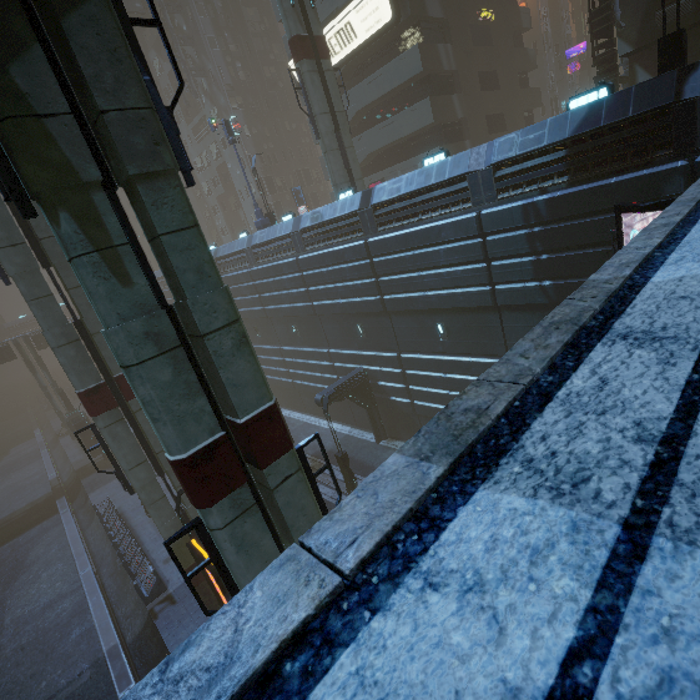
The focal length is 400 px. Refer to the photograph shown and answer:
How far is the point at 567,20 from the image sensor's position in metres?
47.1

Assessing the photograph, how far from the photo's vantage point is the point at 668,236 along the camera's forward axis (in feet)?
12.0

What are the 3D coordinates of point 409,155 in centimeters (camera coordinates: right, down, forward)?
(453, -1457, 3011)

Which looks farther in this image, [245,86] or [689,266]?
[245,86]

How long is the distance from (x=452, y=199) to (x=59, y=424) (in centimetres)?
5740

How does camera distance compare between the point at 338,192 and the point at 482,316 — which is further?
the point at 338,192

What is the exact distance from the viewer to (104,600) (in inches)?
775

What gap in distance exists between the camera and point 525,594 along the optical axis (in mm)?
1009

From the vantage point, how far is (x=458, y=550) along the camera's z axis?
1222mm

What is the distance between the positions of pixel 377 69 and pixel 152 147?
94.3ft

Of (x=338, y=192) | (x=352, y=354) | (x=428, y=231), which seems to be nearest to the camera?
(x=428, y=231)

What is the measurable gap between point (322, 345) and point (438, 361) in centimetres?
924

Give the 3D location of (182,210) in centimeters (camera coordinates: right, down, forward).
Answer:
(-281, -235, 682)

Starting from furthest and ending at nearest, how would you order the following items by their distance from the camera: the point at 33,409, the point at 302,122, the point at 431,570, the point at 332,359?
the point at 33,409, the point at 302,122, the point at 332,359, the point at 431,570

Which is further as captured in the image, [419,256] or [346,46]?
[346,46]

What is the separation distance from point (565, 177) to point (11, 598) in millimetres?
34775

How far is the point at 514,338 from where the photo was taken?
15823 millimetres

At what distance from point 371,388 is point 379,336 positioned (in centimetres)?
368

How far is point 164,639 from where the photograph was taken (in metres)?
16.0

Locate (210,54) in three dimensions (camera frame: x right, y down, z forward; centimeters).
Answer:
(-1506, -3194, 4391)

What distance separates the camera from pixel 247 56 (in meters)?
47.6

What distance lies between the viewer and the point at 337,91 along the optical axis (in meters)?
22.2

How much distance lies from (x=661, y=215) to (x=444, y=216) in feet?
40.1
